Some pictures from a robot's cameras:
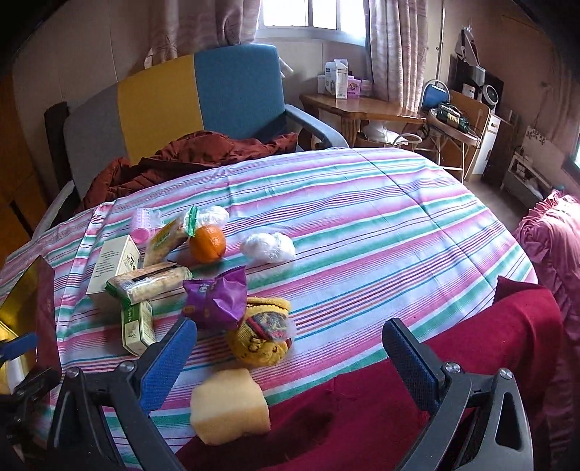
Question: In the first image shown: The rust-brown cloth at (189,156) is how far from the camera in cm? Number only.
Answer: 52.7

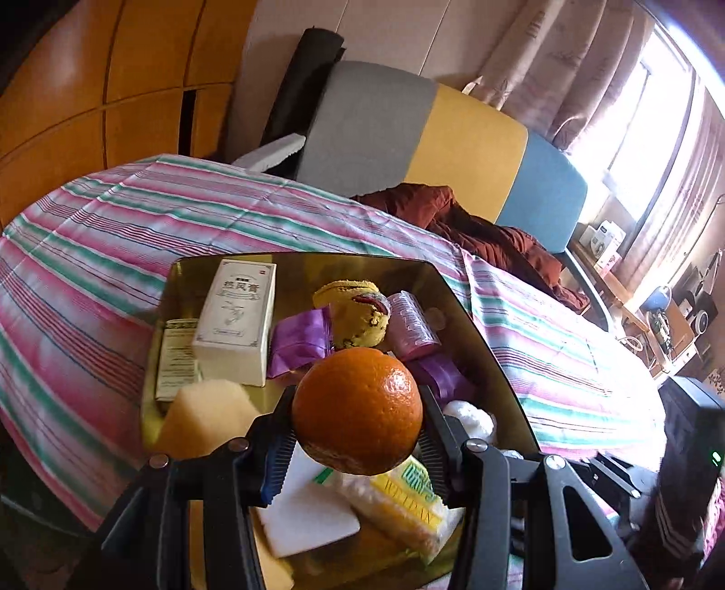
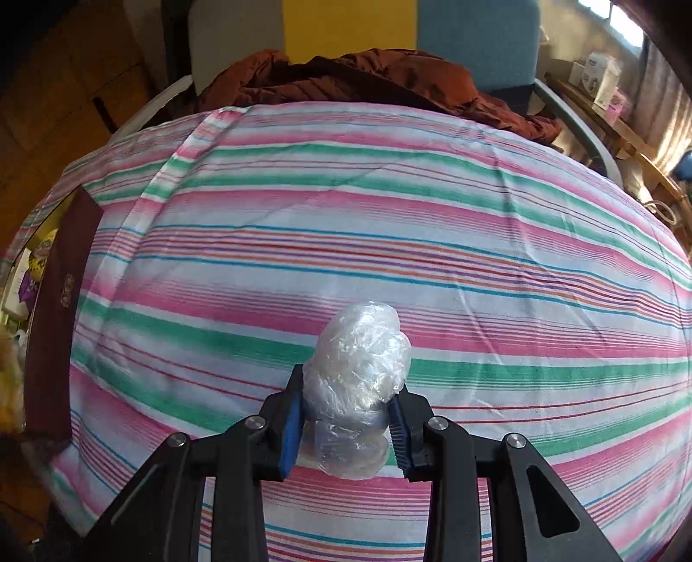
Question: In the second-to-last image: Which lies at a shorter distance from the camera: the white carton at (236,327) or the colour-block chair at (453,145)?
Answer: white carton

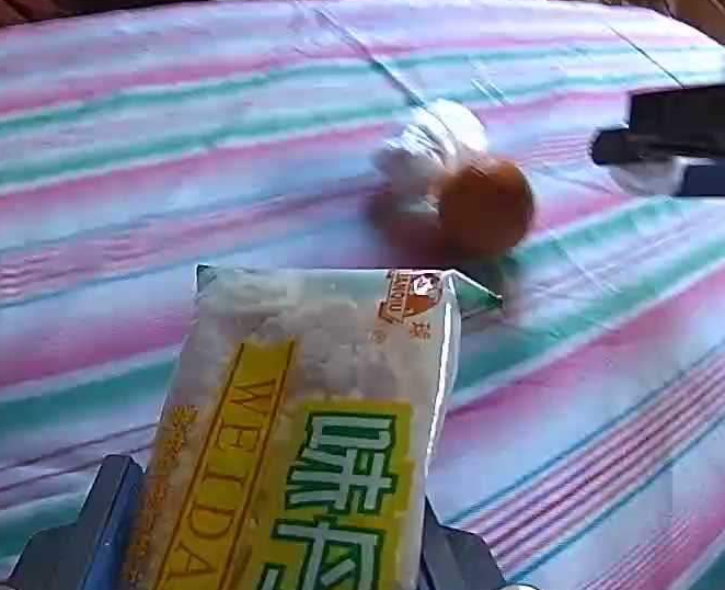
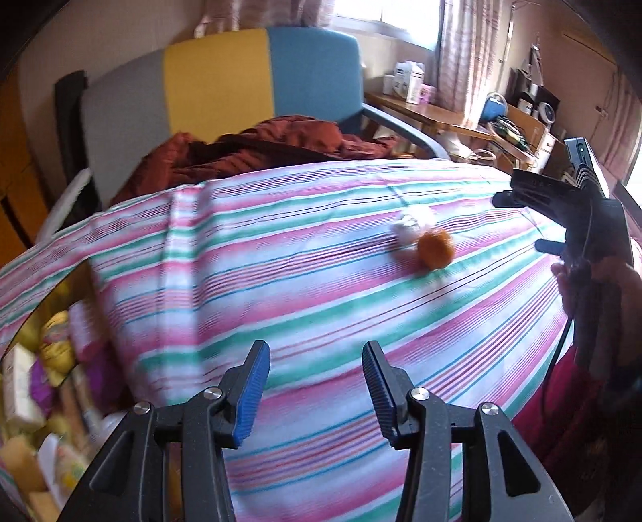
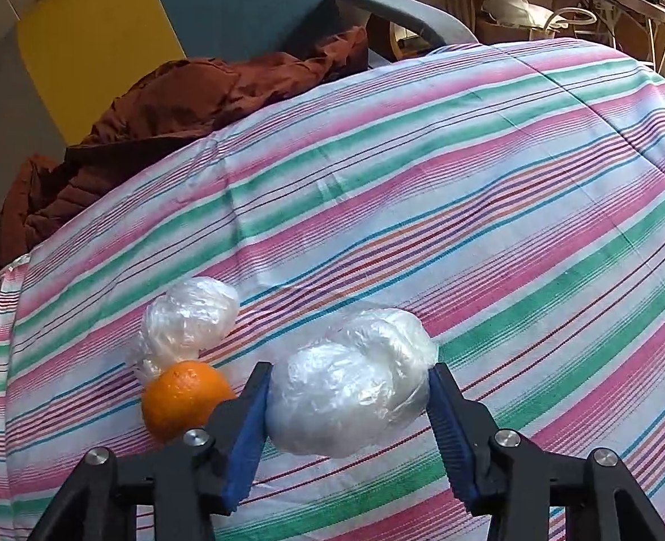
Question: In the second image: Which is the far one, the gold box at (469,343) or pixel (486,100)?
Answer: pixel (486,100)

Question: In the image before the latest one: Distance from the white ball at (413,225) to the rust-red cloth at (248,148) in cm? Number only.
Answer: 38.6

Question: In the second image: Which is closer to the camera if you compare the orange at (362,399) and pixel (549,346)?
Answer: orange at (362,399)

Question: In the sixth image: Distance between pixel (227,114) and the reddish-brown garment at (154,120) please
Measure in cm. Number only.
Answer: 12.8

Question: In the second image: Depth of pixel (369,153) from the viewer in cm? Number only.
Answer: 84.6

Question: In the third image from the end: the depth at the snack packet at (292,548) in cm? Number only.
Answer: 9.2

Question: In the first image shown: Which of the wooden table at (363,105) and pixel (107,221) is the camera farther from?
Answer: wooden table at (363,105)

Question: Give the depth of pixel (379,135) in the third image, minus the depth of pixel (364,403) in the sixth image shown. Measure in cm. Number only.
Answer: 12.3

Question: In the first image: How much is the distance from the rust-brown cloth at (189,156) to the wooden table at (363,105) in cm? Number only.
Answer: 86.1

